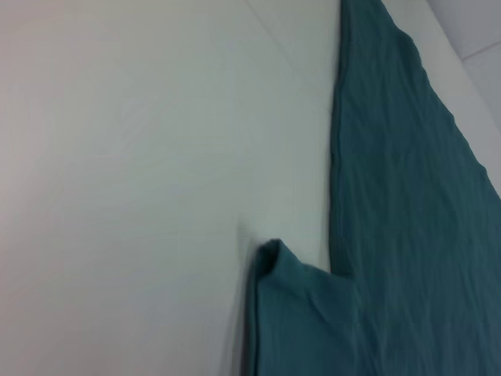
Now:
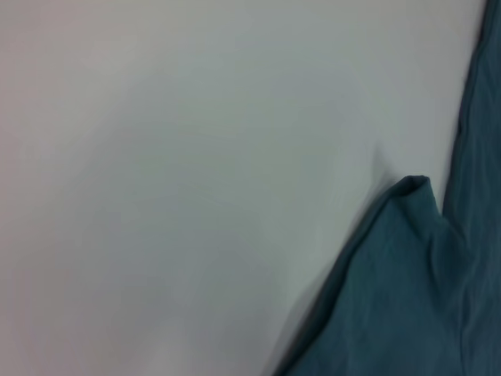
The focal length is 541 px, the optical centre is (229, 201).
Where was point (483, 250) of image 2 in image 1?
[380, 274]
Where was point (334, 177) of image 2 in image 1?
[201, 224]
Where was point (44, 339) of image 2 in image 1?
out of view
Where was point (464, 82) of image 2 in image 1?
[330, 113]
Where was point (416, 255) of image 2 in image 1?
[308, 291]
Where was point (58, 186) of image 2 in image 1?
out of view
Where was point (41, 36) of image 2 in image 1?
out of view
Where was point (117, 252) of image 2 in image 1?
out of view
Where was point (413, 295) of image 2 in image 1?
[312, 335]
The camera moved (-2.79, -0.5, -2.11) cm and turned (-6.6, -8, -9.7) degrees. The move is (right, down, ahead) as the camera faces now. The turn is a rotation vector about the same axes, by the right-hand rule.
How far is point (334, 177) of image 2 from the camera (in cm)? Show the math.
Match in image 1: (201, 224)
Lens distortion: small
With the camera's turn undone = (201, 224) rotated by (6.6, 8, 9.7) degrees = (278, 163)
Parallax in x = 278 - 334 = -56 px
Pixels from centre = 278 - 229 = 49 px
Depth = (focal length * move right - pixels from centre * move ahead) / parallax = (541 * (-2.79) - 49 * (-2.11)) / (-56) = (-1509.39 - (-103.39)) / (-56) = -1406 / (-56) = 25.1 cm
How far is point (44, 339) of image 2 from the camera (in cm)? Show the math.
Match in image 1: out of view, so can't triangulate
Depth by eye ~ 14.3 cm
